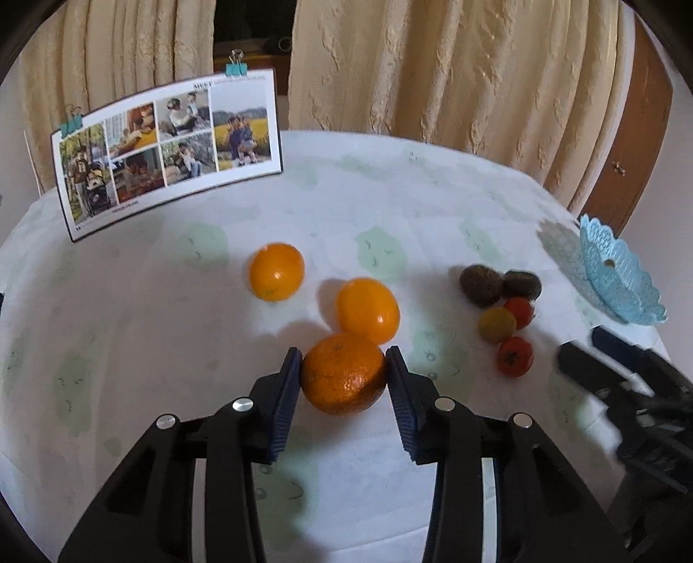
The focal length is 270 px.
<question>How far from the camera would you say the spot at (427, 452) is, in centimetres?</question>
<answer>Approximately 6.2 cm.</answer>
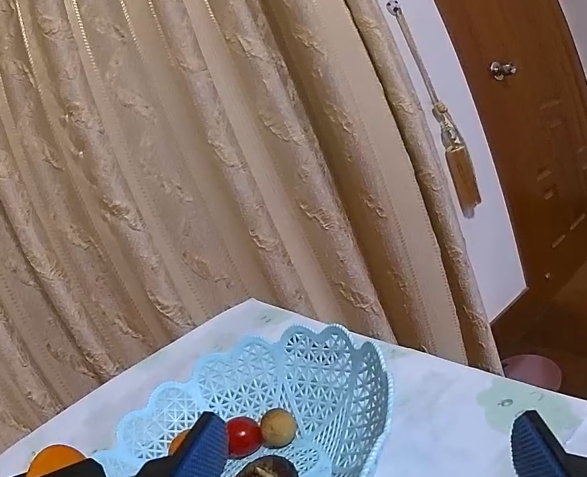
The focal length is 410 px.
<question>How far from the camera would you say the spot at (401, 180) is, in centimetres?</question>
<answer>Approximately 88.6 cm.</answer>
